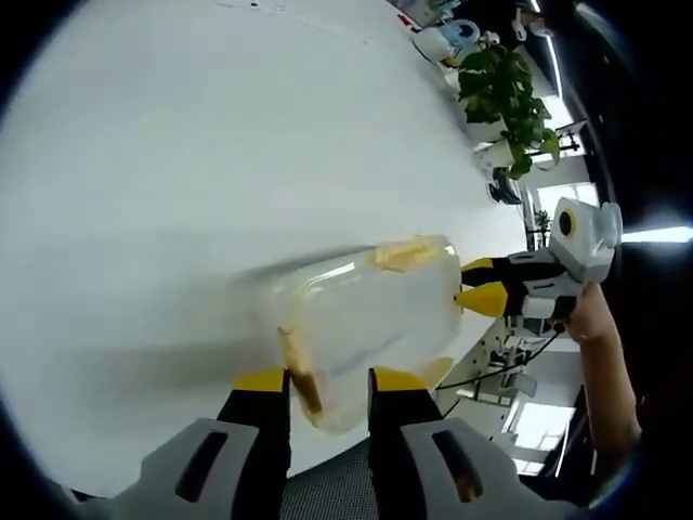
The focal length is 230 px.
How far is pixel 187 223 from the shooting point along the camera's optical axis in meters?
0.136

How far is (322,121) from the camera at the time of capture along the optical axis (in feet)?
0.686

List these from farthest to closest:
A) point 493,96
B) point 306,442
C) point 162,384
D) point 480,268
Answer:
point 493,96, point 480,268, point 306,442, point 162,384

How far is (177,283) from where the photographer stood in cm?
13.0

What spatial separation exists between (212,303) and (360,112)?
0.873ft

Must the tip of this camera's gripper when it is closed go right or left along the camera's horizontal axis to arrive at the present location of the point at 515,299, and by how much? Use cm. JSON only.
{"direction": "right", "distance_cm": 14.0}

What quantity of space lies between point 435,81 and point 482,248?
0.450 metres

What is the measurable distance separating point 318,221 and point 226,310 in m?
0.109

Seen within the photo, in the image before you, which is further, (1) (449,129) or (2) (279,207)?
(1) (449,129)

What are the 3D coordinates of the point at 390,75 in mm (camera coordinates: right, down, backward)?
(88, -330, -298)

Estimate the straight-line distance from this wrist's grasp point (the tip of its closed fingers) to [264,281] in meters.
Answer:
0.080

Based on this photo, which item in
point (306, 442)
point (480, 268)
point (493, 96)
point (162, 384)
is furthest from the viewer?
point (493, 96)

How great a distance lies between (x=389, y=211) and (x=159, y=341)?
10.26 inches

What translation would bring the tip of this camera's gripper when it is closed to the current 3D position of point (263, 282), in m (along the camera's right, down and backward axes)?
(-0.056, -0.035, -0.044)

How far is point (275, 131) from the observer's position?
0.178 metres

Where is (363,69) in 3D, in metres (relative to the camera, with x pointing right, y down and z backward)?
(0.035, -0.292, -0.256)

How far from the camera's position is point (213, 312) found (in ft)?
0.477

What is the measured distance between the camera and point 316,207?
0.665 feet

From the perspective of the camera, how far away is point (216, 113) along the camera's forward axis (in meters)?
0.143

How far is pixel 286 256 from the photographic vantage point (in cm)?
18.2

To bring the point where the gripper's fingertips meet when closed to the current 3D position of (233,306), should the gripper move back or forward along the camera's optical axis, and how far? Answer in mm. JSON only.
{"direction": "forward", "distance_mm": 30}

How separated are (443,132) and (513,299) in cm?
39.6

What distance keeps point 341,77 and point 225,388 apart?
362 millimetres

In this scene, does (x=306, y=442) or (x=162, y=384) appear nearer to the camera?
(x=162, y=384)

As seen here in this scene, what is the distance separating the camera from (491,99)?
0.353 m

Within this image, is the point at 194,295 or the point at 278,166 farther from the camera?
the point at 278,166

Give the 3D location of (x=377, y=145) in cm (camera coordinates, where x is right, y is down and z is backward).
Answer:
(4.6, -14.5, -25.7)
